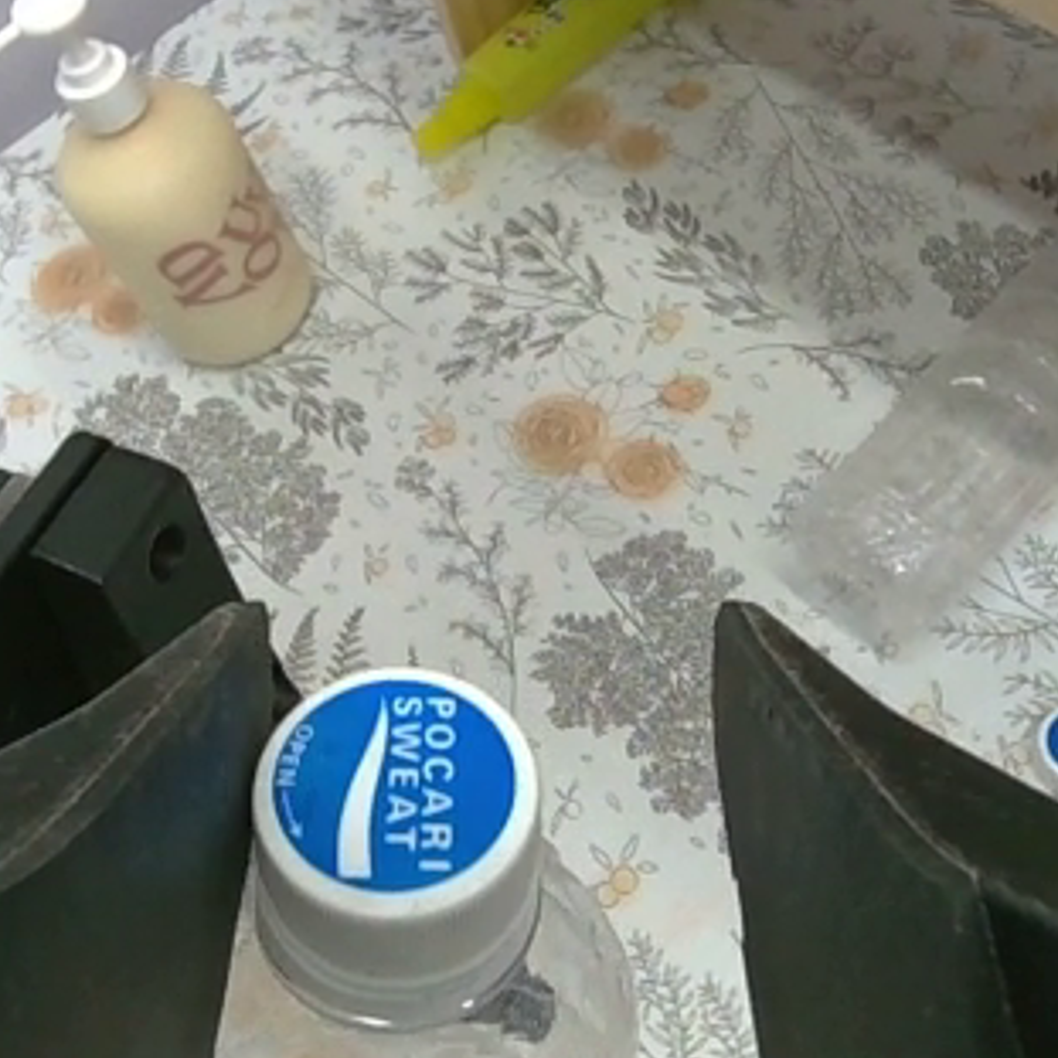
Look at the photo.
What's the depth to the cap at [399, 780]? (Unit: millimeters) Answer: 132 millimeters
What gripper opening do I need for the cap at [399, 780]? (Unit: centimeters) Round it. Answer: 3 centimeters
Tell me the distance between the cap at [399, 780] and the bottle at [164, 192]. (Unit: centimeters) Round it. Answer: 44 centimeters
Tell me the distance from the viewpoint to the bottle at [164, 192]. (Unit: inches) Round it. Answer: 21 inches
